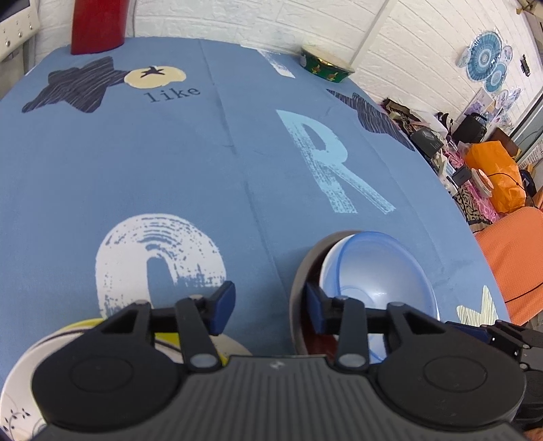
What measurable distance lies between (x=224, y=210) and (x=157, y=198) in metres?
0.06

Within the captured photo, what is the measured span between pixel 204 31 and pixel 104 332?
69.3 centimetres

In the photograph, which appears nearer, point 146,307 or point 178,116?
point 146,307

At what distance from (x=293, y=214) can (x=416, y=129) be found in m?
0.87

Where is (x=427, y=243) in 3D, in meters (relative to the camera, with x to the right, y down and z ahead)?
(0.206, 0.025, 0.311)

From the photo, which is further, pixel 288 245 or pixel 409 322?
pixel 288 245

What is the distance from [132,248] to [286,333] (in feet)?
0.44

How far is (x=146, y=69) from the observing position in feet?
1.07

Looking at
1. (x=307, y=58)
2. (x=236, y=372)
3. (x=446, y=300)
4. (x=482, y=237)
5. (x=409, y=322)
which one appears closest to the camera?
(x=236, y=372)

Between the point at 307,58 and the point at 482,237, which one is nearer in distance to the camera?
the point at 307,58

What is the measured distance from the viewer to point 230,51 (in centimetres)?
48.4

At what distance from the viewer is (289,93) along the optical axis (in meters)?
0.42

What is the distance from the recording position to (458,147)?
105.2 centimetres

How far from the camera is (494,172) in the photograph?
84.6 centimetres

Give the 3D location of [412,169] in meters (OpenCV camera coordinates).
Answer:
(0.253, -0.107, 0.431)

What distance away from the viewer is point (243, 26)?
1.669 ft

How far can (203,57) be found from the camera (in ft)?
1.37

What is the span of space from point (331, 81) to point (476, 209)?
0.68m

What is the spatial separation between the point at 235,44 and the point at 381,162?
0.49 meters

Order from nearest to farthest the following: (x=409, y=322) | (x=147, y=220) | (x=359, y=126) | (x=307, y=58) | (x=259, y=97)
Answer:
1. (x=409, y=322)
2. (x=147, y=220)
3. (x=259, y=97)
4. (x=359, y=126)
5. (x=307, y=58)

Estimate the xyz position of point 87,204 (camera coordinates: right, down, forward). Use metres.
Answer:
(-0.166, -0.018, 0.171)

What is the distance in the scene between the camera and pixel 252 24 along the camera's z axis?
510 mm

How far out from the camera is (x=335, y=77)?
56.9cm
